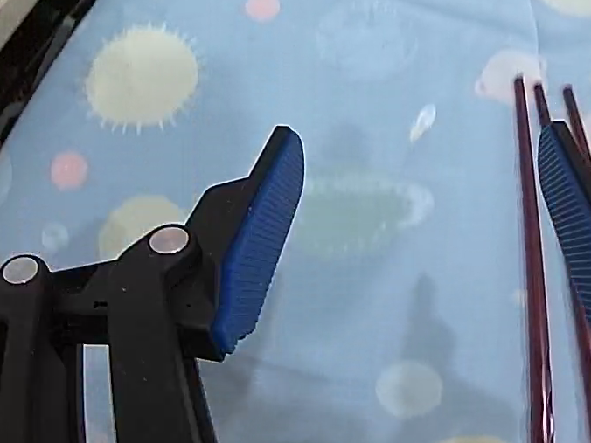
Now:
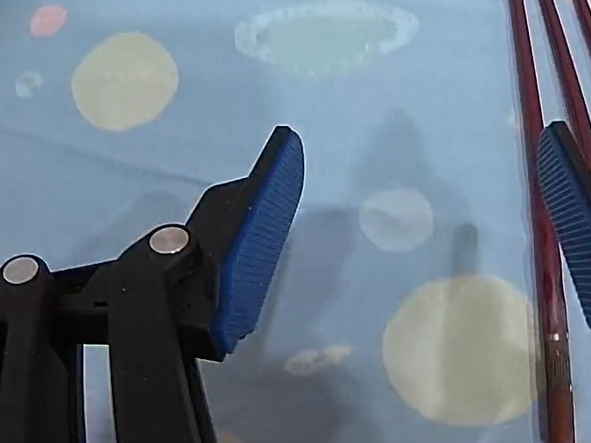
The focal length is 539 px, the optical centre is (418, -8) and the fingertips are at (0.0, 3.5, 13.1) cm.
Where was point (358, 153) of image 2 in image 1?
[374, 329]
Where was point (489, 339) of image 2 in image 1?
out of view
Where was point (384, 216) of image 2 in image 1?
[397, 386]
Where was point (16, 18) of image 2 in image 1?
[36, 161]
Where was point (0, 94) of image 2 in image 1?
[27, 241]
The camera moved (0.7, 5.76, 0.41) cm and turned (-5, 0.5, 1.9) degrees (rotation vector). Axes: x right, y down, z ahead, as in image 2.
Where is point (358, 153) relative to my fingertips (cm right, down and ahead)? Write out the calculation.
Same point in image 1: (374, 329)
Lens distortion: too large to triangulate
Estimated depth ≈ 18.4 cm
Right of the camera ≈ -2.1 cm
Down from the camera ≈ 5.7 cm
From the fingertips = (right, down, depth) − fingertips = (-2.1, 5.7, 18.4) − (0.0, 3.5, 13.1) = (-2.1, 2.2, 5.3) cm
Would the fingertips close on that exact spot? no
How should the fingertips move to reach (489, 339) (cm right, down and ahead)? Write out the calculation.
Same point in image 1: out of view, so can't triangulate
Estimated depth ≈ 14.2 cm
Right of the camera ≈ 2.2 cm
Down from the camera ≈ 10.9 cm
From the fingertips = (right, down, depth) − fingertips = (2.2, 10.9, 14.2) − (0.0, 3.5, 13.1) = (2.2, 7.4, 1.1) cm
Would the fingertips close on that exact spot? no
